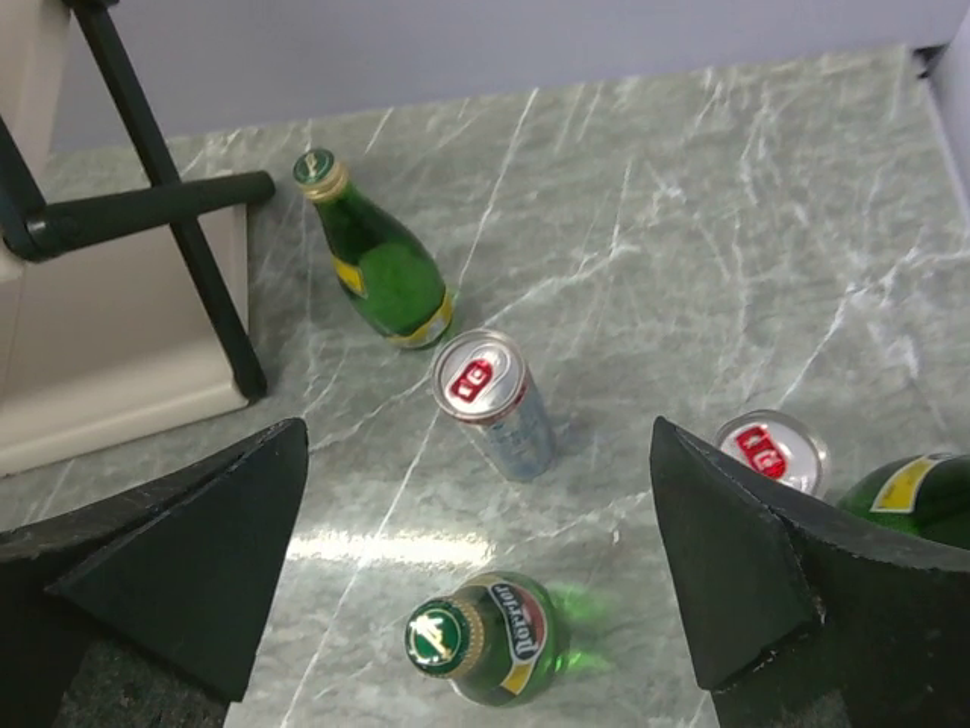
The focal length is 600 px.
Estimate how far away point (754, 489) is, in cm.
9.7
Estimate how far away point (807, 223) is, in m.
0.46
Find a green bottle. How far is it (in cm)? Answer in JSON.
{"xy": [917, 496], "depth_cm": 26.1}
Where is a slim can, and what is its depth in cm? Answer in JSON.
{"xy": [482, 385], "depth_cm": 31.3}
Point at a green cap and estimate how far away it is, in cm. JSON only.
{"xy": [443, 633], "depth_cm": 21.6}
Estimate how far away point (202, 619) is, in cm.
9.8
